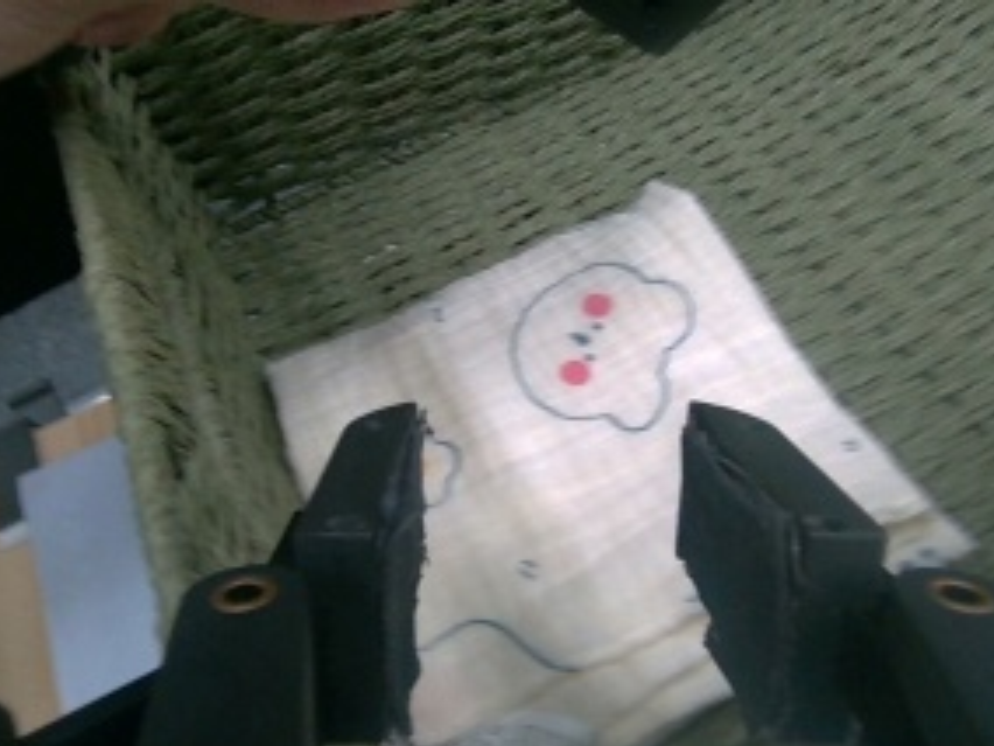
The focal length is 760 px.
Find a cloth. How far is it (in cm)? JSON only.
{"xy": [554, 358], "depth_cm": 22.1}
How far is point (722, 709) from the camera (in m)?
0.179
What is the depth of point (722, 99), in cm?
30.2
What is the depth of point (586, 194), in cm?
28.6
